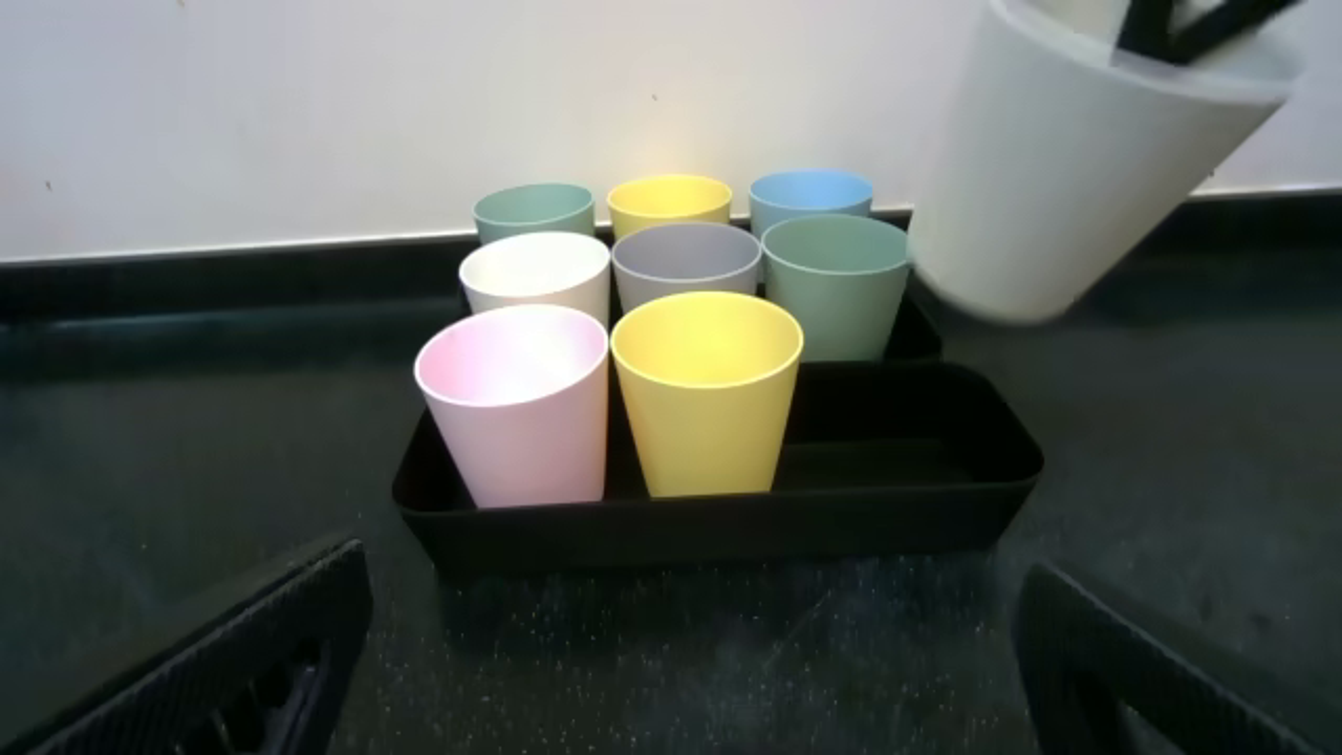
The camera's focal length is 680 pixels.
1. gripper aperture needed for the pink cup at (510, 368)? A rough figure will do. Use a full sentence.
To fit around the pink cup at (510, 368), the fingers should spread 7 centimeters.
